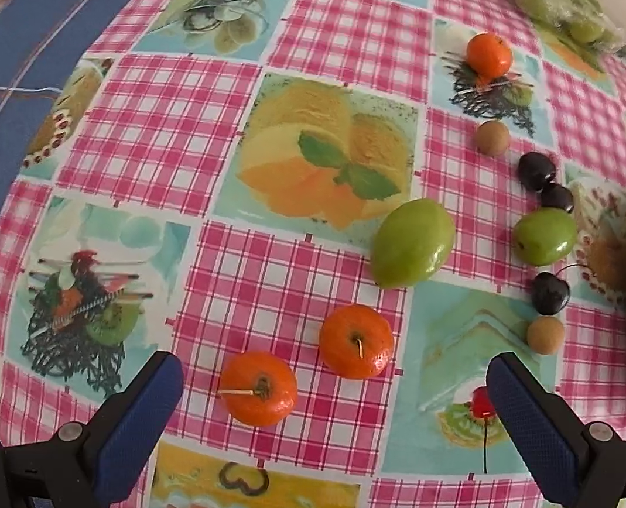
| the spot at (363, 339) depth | 16 cm. |
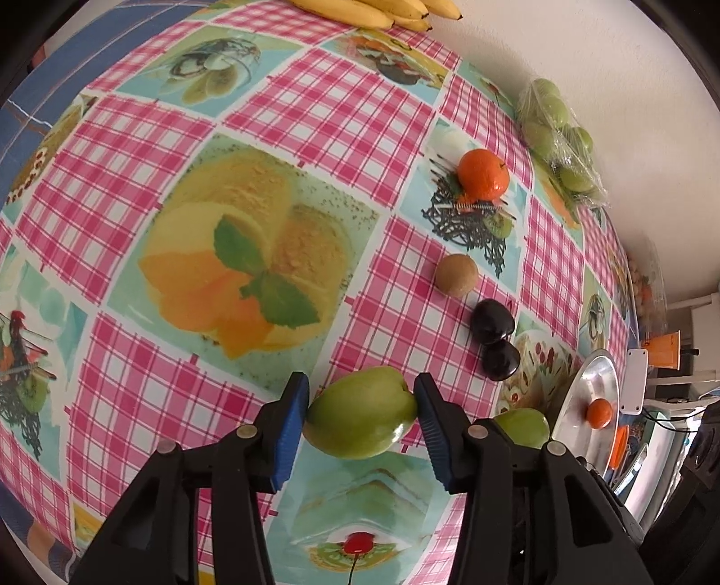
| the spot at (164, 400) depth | 10 cm. |
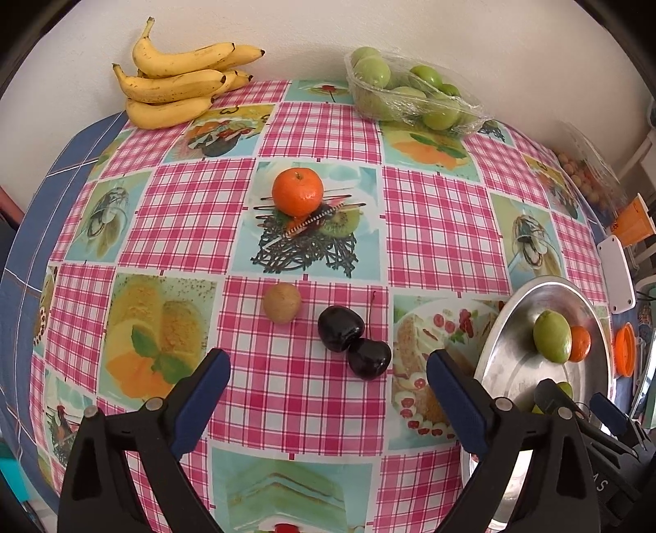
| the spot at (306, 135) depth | 24 cm. |
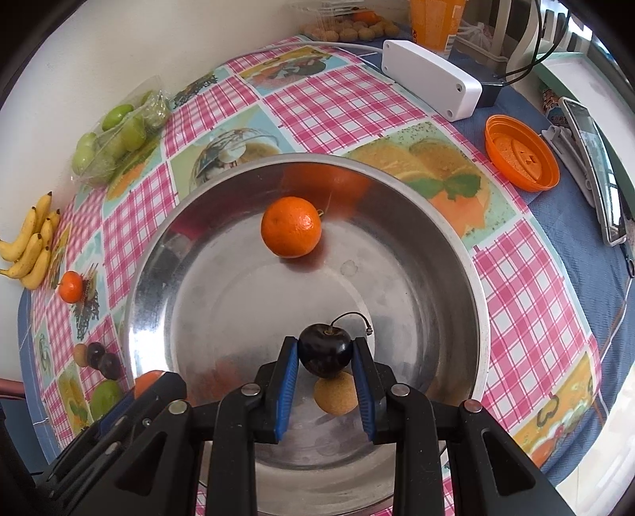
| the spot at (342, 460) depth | 12 cm. |
